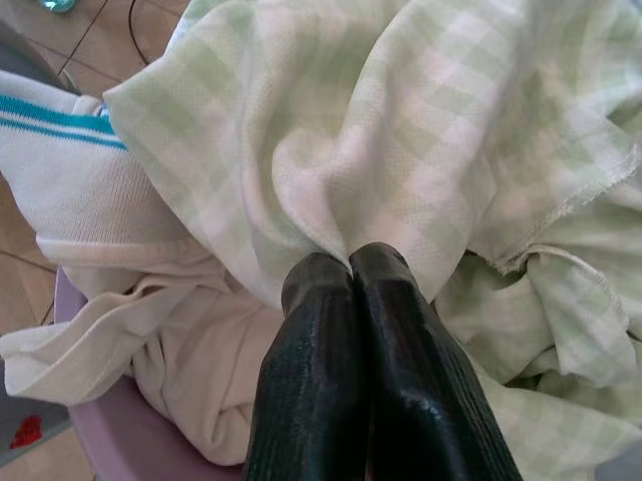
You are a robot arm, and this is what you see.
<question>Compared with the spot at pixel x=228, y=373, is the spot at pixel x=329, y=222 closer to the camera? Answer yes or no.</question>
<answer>Yes.</answer>
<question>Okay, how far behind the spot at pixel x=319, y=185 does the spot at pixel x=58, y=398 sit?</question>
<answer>About 5.5 centimetres.</answer>
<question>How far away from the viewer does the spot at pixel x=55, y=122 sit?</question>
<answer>About 15.3 centimetres.</answer>
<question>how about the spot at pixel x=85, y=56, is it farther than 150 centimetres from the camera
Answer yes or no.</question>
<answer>No.</answer>
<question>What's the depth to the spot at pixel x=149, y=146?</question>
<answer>About 12.9 centimetres.</answer>
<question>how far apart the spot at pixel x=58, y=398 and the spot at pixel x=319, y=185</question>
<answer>About 13.5 centimetres.</answer>
